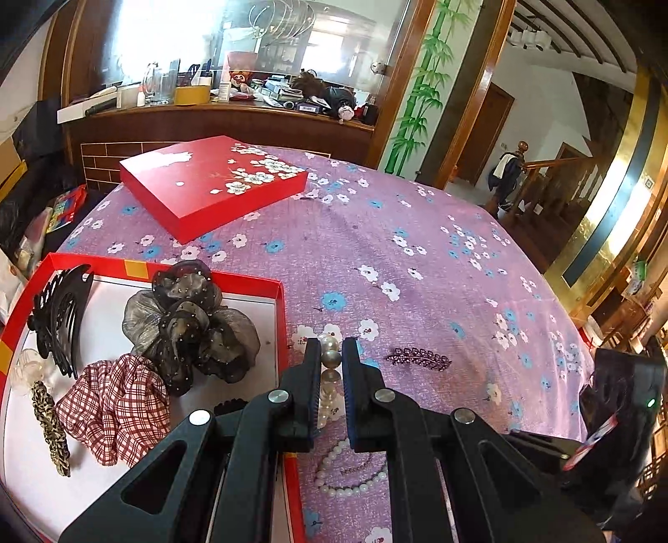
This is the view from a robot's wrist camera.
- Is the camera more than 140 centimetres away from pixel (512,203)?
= yes
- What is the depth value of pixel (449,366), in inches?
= 9.0
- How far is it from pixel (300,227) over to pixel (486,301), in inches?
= 11.2
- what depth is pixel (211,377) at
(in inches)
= 6.3
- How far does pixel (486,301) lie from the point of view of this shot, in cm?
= 32.6
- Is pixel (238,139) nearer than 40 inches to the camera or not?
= yes
